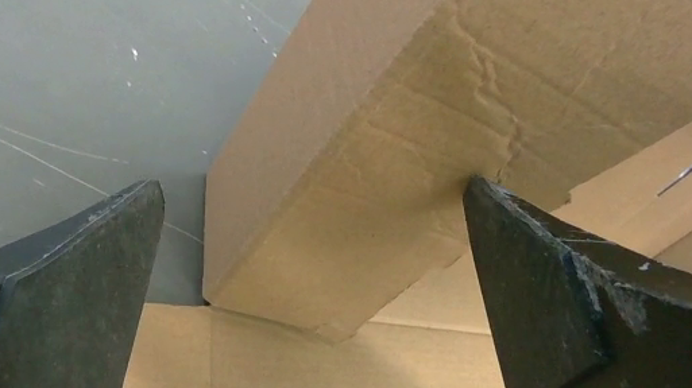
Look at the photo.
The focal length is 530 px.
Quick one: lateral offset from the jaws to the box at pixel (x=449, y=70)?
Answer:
right 3.2 centimeters
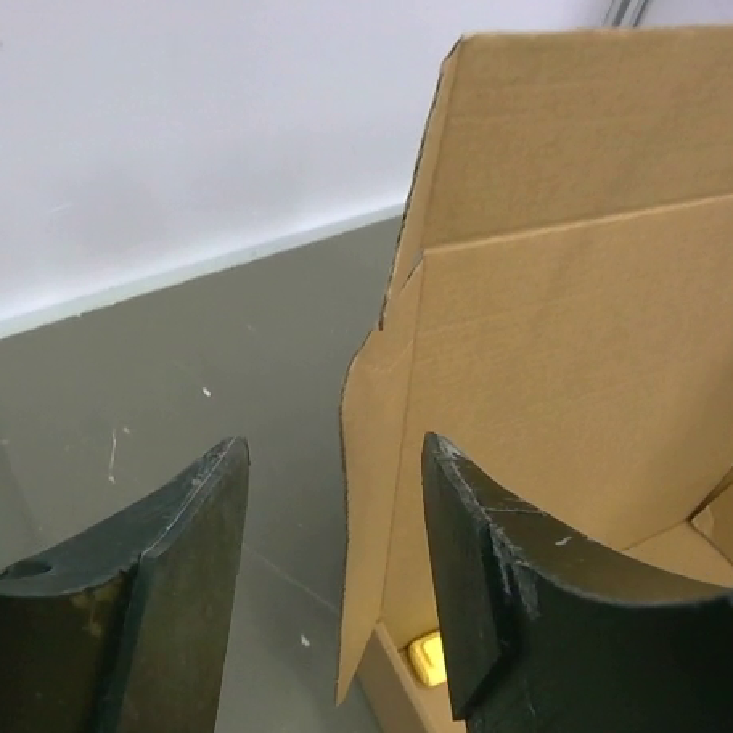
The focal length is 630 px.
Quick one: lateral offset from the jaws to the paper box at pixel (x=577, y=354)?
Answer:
right 9.5 centimeters
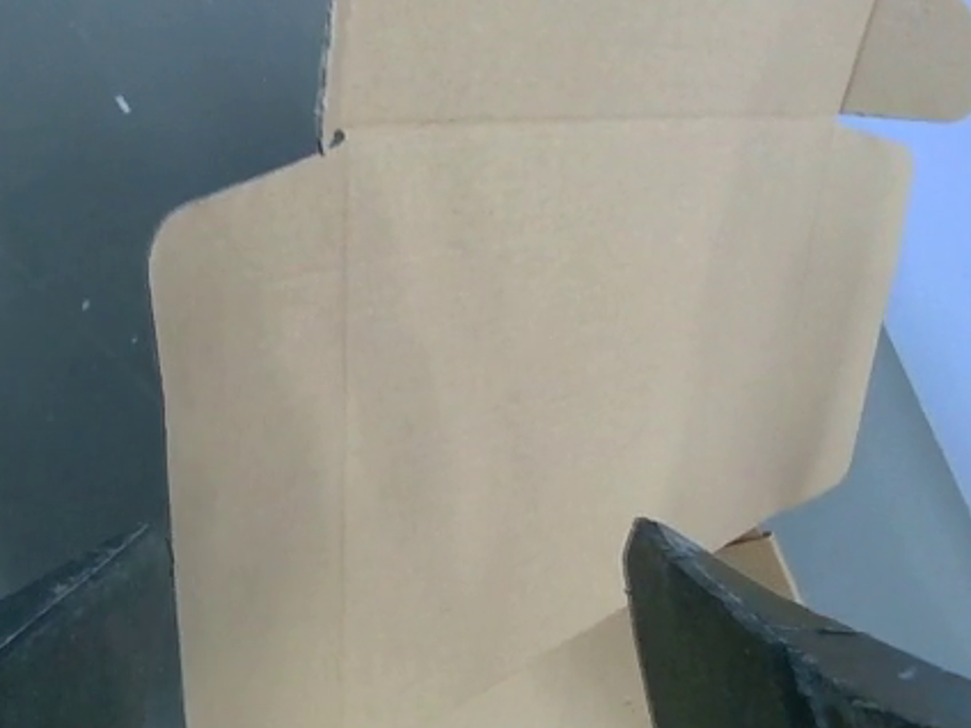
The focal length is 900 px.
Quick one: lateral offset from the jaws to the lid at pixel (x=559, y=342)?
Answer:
right 5.0 centimeters
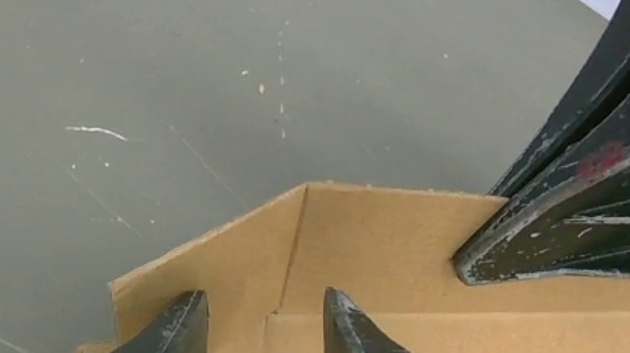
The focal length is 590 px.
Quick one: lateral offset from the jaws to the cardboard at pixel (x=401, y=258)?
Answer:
right 4.1 centimeters
